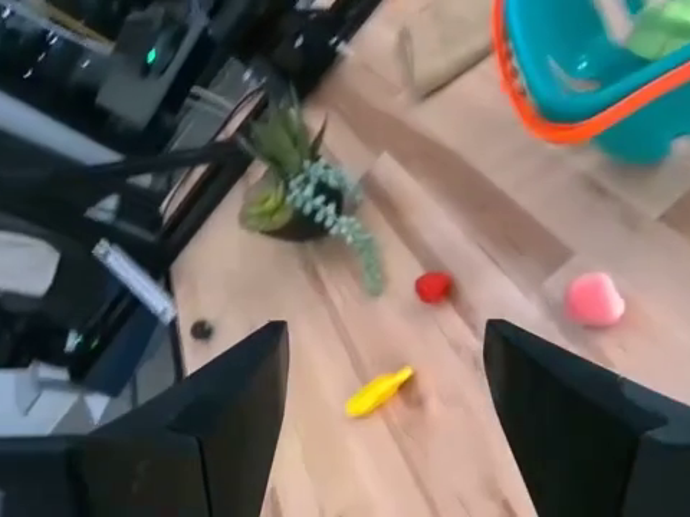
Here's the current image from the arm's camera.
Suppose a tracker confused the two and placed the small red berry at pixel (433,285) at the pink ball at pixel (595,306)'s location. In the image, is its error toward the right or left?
right
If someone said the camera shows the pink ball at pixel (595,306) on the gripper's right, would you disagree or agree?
agree
